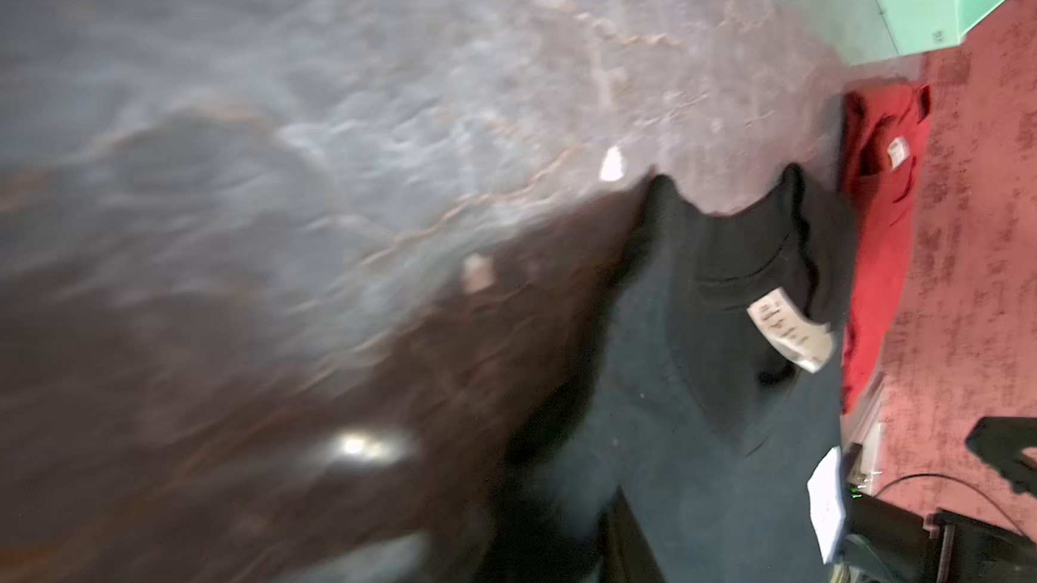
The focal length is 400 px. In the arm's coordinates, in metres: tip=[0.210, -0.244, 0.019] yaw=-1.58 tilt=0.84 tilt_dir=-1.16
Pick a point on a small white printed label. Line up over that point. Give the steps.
Small white printed label: pixel (801, 338)
Spot straight below the gripper: (540, 486)
Offset right in the image ≈ 0.144 m
Offset up in the image ≈ 0.008 m
Image right, in the arm's axes = (cos(yaw), sin(yaw)) = (cos(-1.58), sin(-1.58)) = (-0.009, -1.000)
Image up, in the arm's axes = (-sin(yaw), cos(yaw)) = (1.000, -0.009)
Move = offset right × image right + offset up × image up = 0.144 × (-0.009, -1.000) + 0.008 × (1.000, -0.009) = (0.007, -0.144) m
New position = tip + move = (0.210, -0.244) + (0.007, -0.144) = (0.217, -0.388) m
Length of the move = √(0.007² + (-0.144)²) = 0.144 m
Already lined up (within 0.02 m)? 0.144 ≥ 0.02, so no
